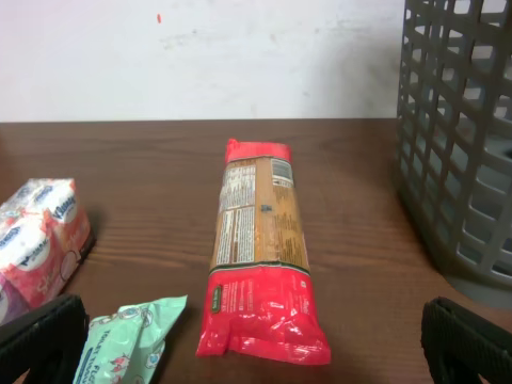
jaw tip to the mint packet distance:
15.0 cm
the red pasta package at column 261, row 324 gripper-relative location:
0.7 cm to the right; 11.9 cm down; 10.7 cm forward
